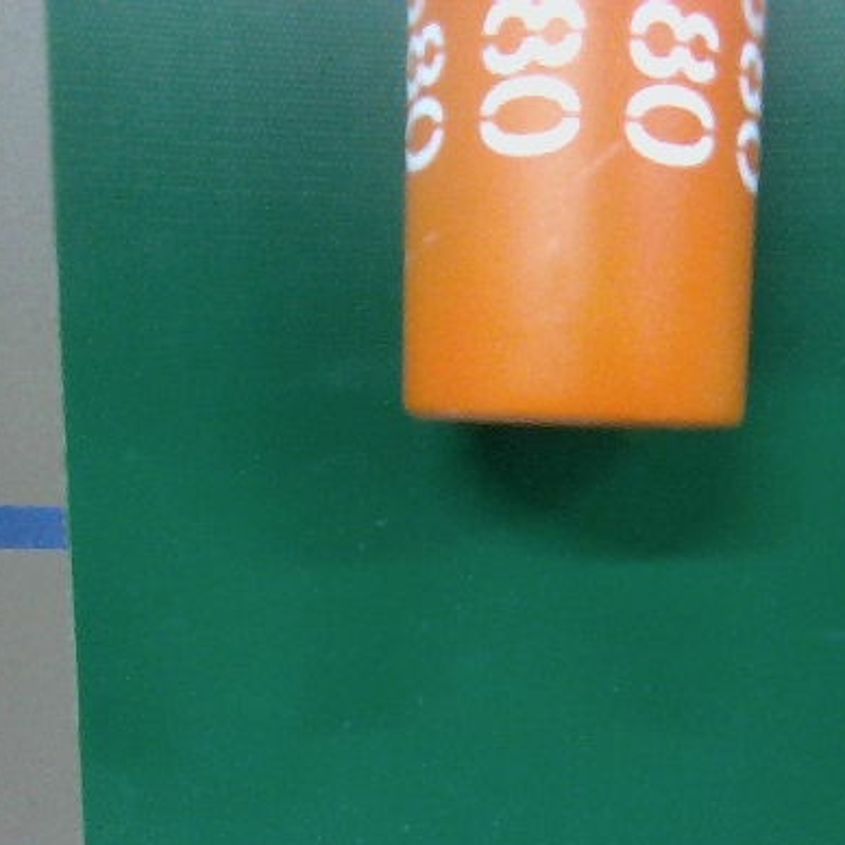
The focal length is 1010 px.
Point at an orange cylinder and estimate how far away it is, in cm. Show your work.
Location: (582, 131)
Opposite edges: (408, 213), (754, 213)
Size in pixels = 754 − 408 = 346 px
Physical size ≈ 4.6 cm
Distance = focal length × physical size / size in pixels = 1010 × 4.6 / 346 = 13.4 cm
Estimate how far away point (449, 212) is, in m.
0.130
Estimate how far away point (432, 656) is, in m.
0.166
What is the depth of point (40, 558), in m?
0.235
